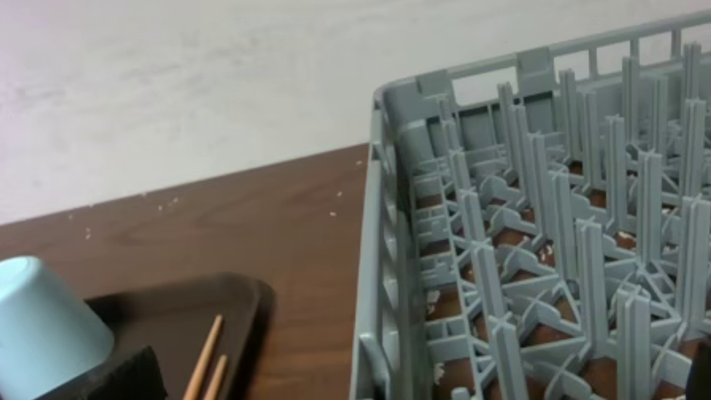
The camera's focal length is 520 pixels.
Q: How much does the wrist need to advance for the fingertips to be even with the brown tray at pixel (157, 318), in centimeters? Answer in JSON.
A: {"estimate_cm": 25.5}
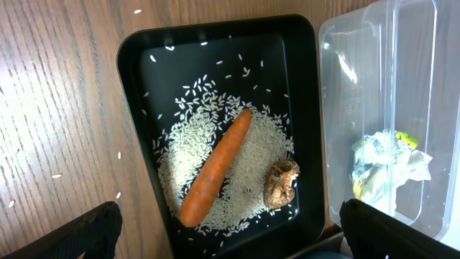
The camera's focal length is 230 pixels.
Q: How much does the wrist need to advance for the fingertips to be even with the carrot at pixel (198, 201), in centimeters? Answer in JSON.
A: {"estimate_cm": 10.8}
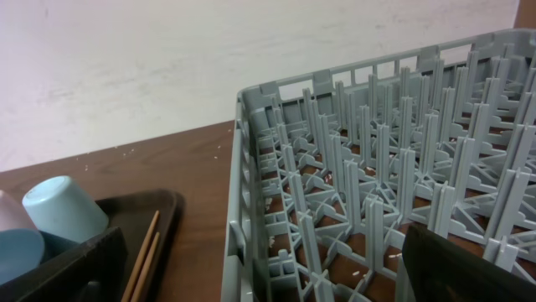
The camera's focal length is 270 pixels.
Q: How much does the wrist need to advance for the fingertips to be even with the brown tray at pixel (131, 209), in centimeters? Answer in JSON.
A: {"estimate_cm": 25.9}
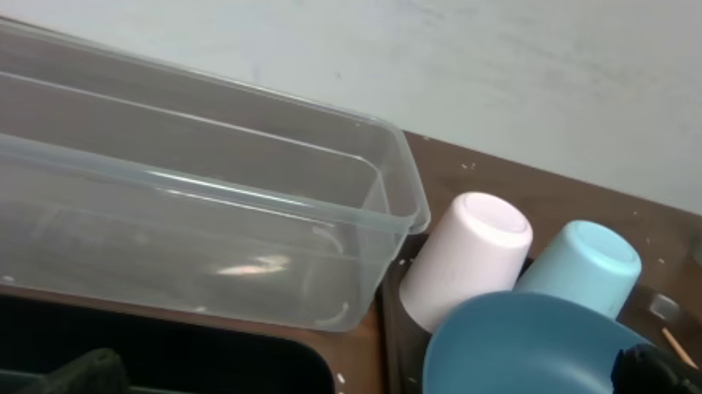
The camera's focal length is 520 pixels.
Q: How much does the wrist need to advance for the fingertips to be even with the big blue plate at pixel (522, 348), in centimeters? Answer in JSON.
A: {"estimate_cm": 19.1}
